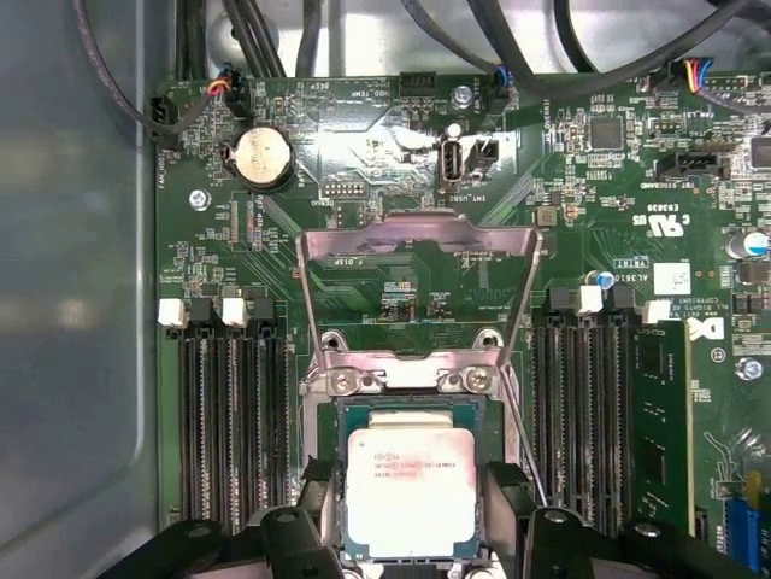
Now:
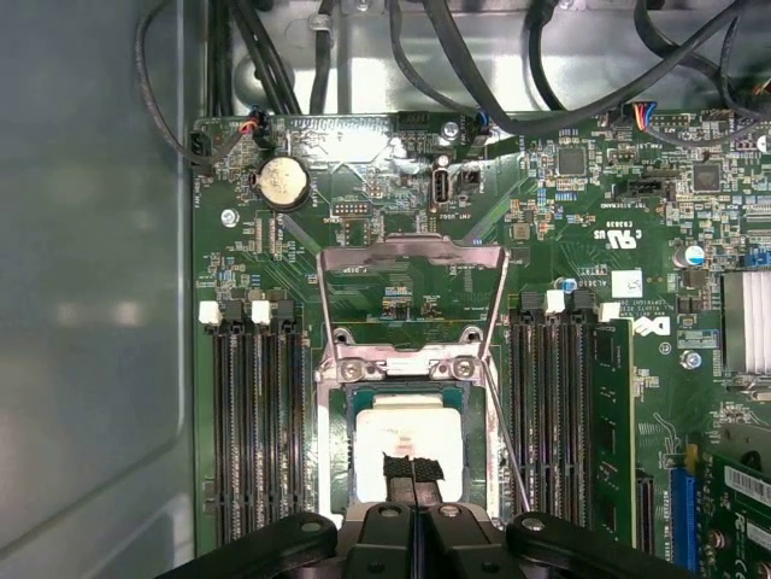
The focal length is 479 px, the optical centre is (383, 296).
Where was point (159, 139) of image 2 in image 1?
[110, 102]
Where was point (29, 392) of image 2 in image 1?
out of view
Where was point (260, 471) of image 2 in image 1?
[236, 501]
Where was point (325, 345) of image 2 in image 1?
[313, 351]
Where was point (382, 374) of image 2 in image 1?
[381, 386]
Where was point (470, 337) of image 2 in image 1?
[486, 341]
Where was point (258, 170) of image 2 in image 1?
[233, 143]
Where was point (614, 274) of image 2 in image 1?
[657, 267]
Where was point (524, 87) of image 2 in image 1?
[547, 47]
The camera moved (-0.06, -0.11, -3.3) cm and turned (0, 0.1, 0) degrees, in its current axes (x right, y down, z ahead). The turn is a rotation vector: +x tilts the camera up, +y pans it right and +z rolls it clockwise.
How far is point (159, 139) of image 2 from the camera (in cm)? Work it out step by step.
Same point in image 1: (110, 102)
Lens distortion: small
Without the rotation = (110, 102) rotated by (0, -0.1, 0) degrees = (109, 102)
Parallax in x = 109 − 159 = -50 px
Pixels from centre = 109 − 383 = -274 px
Depth = (focal length × move right − pixels from centre × move ahead) ÷ parallax = (479 × (-0.06) − (-274) × (-3.3)) ÷ (-50) = (-28.74 − 904.2) ÷ (-50) = -932.94 ÷ (-50) = 18.7 cm
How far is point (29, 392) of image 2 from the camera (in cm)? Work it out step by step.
Same point in image 1: out of view, so can't triangulate
Estimated depth ≈ 11.4 cm
